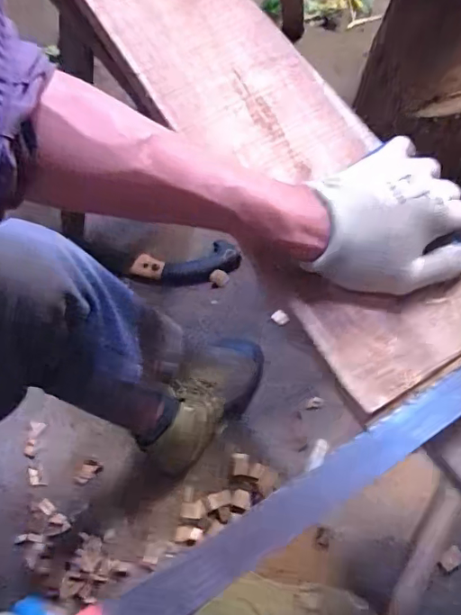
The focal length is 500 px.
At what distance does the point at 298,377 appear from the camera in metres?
0.86

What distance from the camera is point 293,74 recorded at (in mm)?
476

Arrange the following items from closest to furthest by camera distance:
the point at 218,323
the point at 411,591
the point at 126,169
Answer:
1. the point at 126,169
2. the point at 411,591
3. the point at 218,323

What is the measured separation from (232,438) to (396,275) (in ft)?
1.79

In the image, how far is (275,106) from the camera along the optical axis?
0.46 meters

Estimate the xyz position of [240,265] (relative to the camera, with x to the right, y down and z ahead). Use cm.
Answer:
(2.0, -7.3, 96.1)

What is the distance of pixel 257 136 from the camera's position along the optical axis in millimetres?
448

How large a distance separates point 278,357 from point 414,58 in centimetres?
48.6

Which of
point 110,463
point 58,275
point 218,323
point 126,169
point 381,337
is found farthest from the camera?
point 218,323

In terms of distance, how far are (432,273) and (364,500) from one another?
1.805ft

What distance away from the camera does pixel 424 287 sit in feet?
1.23

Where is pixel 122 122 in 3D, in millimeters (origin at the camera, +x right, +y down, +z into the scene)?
(-65, -108, 320)

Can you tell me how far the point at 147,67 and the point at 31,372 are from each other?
30.1cm

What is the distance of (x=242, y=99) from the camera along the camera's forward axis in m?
0.47

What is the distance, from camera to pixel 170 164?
12.87 inches

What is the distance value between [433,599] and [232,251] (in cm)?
67.1

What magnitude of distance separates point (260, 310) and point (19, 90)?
692mm

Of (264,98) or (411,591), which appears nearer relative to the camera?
(264,98)

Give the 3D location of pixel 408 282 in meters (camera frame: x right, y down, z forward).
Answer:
(0.125, -0.016, 0.356)

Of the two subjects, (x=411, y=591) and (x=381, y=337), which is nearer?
(x=381, y=337)

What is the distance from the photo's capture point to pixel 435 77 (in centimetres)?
73.7

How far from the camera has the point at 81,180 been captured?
0.32 metres

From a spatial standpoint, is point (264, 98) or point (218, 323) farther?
point (218, 323)
